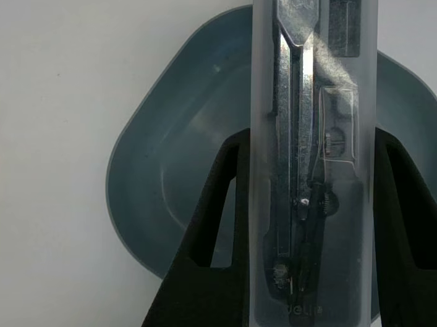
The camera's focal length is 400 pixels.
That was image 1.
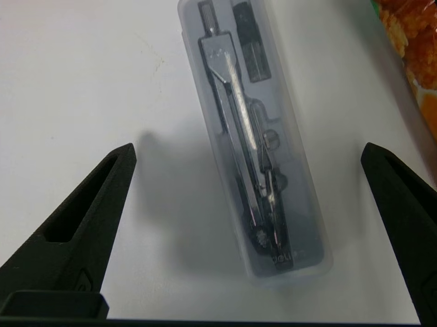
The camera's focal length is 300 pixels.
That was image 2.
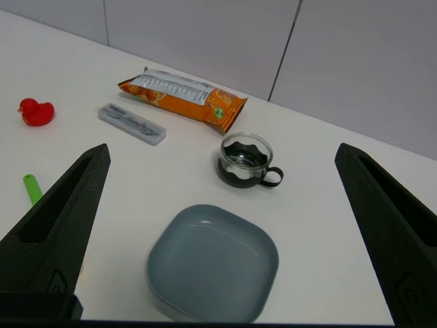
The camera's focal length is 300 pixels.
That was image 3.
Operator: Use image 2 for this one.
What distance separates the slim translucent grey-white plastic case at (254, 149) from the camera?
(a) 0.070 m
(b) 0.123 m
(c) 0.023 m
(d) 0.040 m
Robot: (b) 0.123 m
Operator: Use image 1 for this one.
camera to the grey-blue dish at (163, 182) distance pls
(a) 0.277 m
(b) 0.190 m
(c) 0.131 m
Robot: (b) 0.190 m
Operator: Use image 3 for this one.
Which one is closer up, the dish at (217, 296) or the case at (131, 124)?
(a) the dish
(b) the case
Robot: (a) the dish
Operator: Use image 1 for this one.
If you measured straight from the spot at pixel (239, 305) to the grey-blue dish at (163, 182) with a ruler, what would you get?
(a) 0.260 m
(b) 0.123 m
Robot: (b) 0.123 m
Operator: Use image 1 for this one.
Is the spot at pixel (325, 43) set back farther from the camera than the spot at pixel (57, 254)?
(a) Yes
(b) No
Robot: (b) No
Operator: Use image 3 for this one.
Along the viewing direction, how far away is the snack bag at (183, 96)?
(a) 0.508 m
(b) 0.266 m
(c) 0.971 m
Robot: (a) 0.508 m
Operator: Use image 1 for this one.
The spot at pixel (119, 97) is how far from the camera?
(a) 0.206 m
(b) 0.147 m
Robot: (a) 0.206 m
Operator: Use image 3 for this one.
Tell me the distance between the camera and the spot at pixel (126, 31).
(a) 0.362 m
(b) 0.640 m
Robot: (b) 0.640 m
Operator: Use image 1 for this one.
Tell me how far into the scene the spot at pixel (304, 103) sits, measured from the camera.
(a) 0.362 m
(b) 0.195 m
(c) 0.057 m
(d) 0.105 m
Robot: (d) 0.105 m
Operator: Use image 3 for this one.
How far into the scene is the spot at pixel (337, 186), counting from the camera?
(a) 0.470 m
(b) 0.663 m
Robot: (a) 0.470 m
